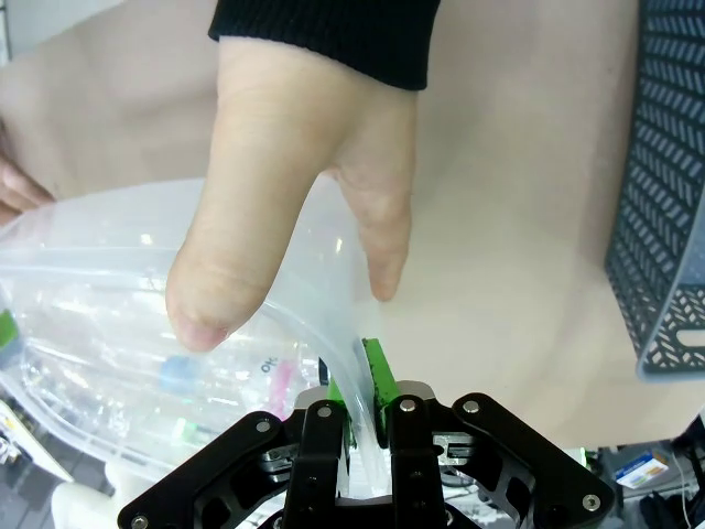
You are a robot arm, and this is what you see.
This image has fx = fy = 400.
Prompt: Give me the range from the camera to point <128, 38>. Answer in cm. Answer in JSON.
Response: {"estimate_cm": 27.5}

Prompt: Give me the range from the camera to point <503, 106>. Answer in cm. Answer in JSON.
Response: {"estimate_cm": 26.9}

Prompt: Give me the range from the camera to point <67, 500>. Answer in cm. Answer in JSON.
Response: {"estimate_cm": 56.4}

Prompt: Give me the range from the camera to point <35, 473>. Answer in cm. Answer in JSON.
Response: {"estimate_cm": 168.7}

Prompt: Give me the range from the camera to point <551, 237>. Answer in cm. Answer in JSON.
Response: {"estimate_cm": 32.0}

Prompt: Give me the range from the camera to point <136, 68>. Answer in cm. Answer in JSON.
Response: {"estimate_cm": 29.1}

